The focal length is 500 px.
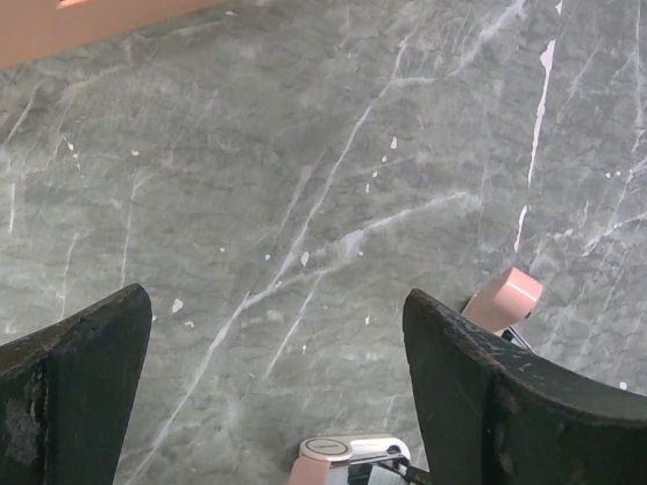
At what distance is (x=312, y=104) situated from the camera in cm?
25.9

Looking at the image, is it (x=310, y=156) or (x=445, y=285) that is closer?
(x=310, y=156)

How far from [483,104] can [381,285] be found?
0.426 feet

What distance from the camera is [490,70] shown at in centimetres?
31.0

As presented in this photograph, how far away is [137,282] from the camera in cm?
22.1

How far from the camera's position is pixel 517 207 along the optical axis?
317 millimetres

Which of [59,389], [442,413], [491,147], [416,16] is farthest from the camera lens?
[491,147]

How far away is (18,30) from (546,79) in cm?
30.1

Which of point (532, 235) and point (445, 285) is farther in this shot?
point (532, 235)

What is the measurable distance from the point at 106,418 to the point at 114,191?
12.9 cm

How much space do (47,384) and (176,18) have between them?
0.20m

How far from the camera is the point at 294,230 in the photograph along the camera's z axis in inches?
9.98

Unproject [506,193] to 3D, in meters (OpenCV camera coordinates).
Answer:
(0.112, -0.030, 0.314)

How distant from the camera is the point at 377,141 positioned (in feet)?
0.90

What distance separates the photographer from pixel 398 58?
282 mm

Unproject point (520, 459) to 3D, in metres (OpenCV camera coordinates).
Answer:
(0.028, 0.031, 0.073)

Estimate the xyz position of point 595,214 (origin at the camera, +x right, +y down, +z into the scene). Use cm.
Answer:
(18.3, -1.9, 34.7)

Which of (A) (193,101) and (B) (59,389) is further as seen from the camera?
(A) (193,101)

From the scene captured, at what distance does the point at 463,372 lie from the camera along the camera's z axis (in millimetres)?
97

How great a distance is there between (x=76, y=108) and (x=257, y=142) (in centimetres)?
8.3

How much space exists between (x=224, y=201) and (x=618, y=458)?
20.5cm

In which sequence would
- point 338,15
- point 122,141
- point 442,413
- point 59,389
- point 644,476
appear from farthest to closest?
1. point 338,15
2. point 122,141
3. point 442,413
4. point 59,389
5. point 644,476

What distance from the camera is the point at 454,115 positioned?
0.30 metres
